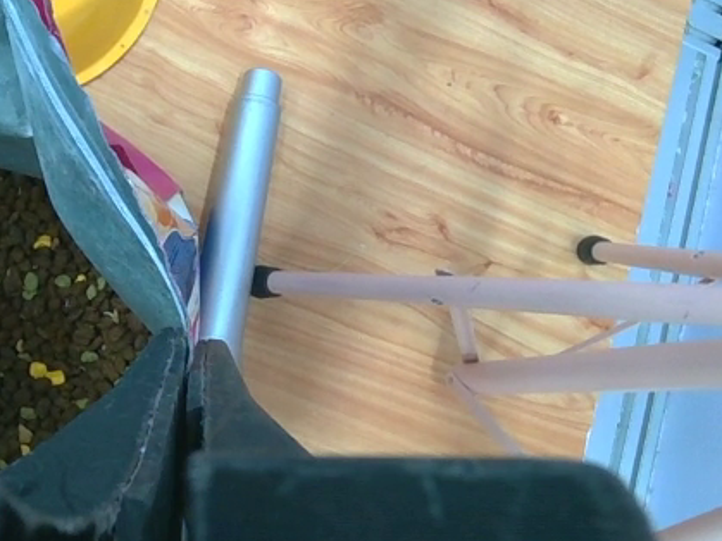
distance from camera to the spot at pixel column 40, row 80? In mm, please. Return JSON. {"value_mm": 141}
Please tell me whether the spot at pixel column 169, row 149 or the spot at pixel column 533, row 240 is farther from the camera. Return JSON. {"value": "spot at pixel column 533, row 240"}
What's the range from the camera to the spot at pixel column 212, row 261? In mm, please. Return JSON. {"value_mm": 423}
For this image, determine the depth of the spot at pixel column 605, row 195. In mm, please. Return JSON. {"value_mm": 562}
